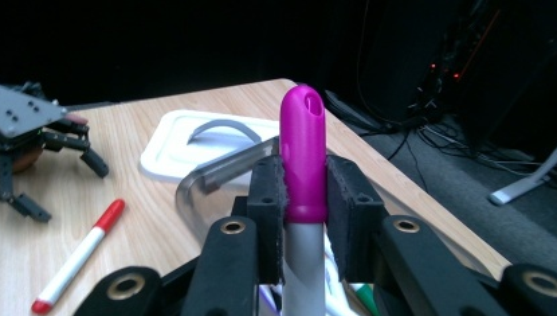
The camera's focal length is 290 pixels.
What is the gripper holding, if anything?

A marker with a magenta cap

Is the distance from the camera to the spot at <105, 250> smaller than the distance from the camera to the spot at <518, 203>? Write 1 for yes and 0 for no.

1

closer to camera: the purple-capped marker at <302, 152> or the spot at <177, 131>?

the purple-capped marker at <302, 152>

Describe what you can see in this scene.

A black gripper is over a light wood-grain table, with a magenta-capped marker upright between its jaws. A red and white marker lies on the left near part of a robotic hand, and a clear container and a white lid-like object sit behind the gripper. Beyond the table there are cables on a grey floor and a dark background.

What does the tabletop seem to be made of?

It seems to be made of light-coloured wood or a wood-effect material.

